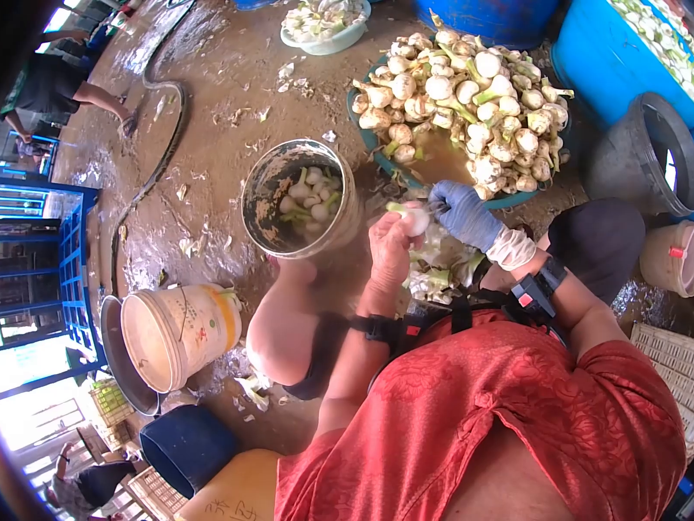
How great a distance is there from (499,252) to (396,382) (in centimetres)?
21.3

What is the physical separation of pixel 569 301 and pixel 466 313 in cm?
16.0

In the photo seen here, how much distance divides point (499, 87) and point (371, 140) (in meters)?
0.317

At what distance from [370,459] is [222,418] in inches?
42.03

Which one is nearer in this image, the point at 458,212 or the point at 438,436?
the point at 438,436

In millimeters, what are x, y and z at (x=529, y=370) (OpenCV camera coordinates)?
(159, 99, 179)

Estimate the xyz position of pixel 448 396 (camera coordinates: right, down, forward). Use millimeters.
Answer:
(90, 125, 207)

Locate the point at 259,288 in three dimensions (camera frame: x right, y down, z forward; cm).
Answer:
(-28.9, 8.9, 83.8)

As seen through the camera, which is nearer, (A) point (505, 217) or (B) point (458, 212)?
(B) point (458, 212)

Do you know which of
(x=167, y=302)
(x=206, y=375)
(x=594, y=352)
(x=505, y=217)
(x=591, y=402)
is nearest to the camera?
(x=591, y=402)

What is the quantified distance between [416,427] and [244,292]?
77.3 centimetres

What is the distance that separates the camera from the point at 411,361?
0.277 meters

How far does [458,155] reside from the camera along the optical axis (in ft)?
1.796

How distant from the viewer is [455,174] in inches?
21.92

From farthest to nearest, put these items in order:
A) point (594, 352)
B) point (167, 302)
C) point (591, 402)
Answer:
point (167, 302)
point (594, 352)
point (591, 402)

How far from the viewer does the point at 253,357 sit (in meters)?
0.358

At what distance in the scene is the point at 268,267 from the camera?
0.819 m

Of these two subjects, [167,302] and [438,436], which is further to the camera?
[167,302]

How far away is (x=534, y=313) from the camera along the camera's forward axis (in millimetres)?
266

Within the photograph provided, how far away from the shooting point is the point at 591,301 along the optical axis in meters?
0.239

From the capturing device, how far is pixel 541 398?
15.2 cm

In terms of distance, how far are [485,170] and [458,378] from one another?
39.9 centimetres

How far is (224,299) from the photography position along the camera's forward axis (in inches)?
31.60
